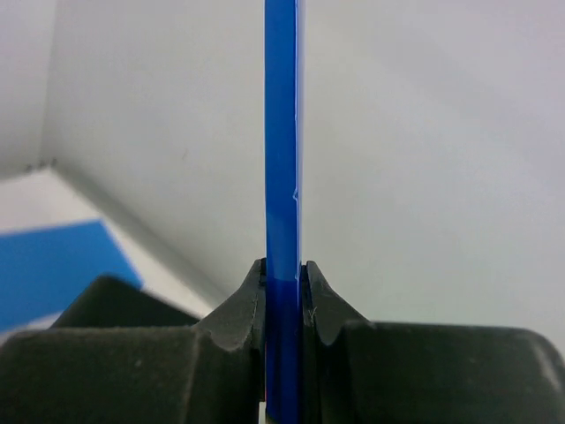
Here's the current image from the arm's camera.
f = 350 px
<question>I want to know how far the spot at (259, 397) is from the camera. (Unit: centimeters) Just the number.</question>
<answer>8.7</answer>
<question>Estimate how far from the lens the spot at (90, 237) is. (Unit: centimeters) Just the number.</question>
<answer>67.4</answer>
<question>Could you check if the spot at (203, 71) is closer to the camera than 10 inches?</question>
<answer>no</answer>
